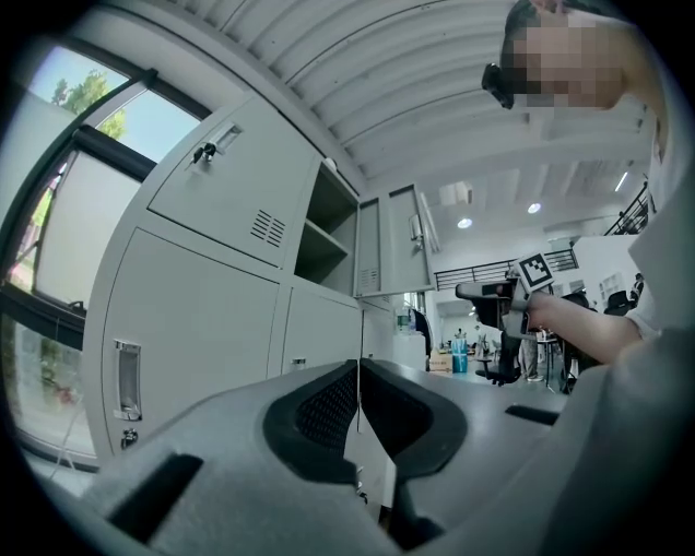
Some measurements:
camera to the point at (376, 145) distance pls Maybe 132.7 cm.
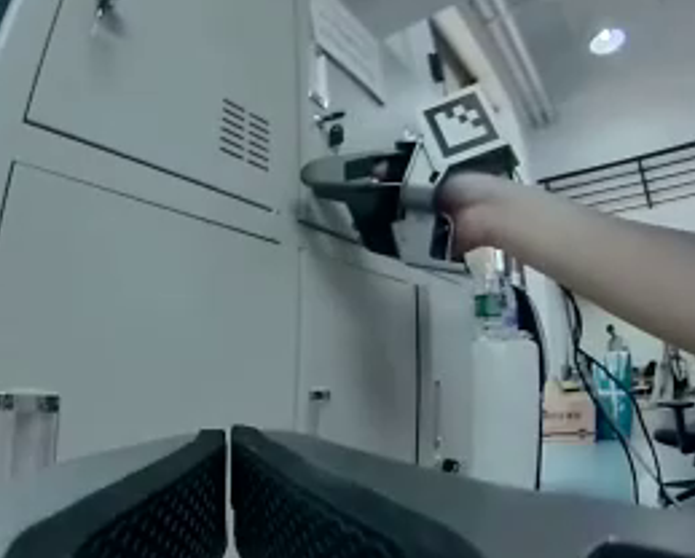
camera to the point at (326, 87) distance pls Maybe 51.7 cm.
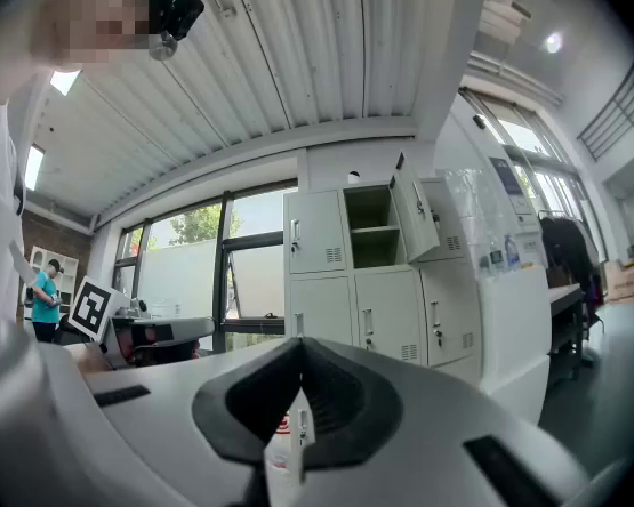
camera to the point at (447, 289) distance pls Maybe 67.4 cm.
